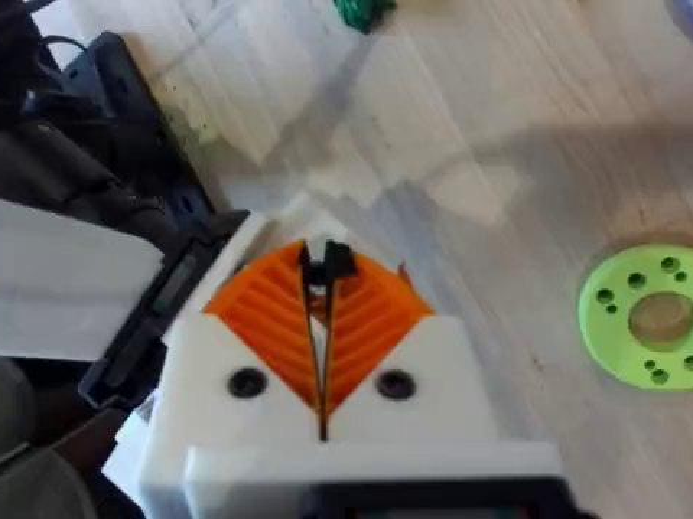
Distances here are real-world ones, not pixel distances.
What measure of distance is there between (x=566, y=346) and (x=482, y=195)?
11.5cm

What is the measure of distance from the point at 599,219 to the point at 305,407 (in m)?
0.279

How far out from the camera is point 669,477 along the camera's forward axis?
1.172 ft

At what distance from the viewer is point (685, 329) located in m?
0.335

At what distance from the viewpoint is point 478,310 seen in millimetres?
374

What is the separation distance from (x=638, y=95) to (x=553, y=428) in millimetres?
221

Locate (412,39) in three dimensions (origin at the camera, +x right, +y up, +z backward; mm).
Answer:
(44, 148, -357)

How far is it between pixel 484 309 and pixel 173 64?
0.992ft

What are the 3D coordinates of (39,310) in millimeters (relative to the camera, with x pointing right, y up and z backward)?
(-112, -19, -185)

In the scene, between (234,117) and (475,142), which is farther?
(234,117)

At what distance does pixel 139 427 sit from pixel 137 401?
0.039ft

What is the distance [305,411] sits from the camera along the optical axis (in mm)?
126

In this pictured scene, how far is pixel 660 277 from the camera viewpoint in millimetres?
320

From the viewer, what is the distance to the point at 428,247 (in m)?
0.376

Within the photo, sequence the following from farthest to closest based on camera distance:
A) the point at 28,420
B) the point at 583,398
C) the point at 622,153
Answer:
the point at 28,420 > the point at 583,398 > the point at 622,153

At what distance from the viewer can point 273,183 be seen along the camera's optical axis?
402 millimetres

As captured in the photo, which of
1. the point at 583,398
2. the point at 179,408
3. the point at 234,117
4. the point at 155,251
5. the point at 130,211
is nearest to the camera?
the point at 179,408

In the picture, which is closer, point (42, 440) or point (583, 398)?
point (583, 398)

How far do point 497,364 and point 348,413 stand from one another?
0.275 metres

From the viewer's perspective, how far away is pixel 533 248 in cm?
35.7

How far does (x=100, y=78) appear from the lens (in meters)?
0.423

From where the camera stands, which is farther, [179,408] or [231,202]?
[231,202]

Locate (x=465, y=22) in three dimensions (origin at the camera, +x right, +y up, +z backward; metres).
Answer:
(0.076, 0.154, -0.345)
